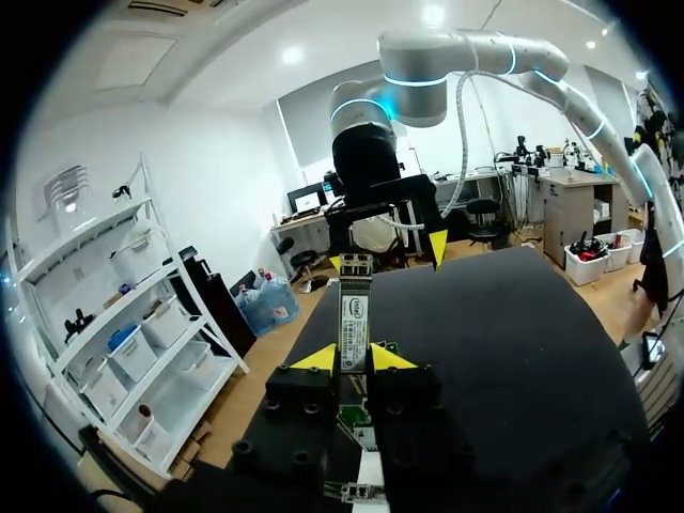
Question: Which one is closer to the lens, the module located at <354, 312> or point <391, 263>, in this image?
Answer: The module located at <354, 312>.

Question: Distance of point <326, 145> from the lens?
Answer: Approx. 286 centimeters.

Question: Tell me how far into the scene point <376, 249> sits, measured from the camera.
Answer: Approx. 203 centimeters.

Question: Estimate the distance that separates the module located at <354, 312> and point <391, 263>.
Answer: Approx. 217 centimeters.

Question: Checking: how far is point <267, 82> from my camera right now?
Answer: Approx. 194 centimeters.

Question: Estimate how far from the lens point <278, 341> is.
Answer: Approx. 177 centimeters.

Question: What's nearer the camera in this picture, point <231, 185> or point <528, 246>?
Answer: Point <528, 246>.

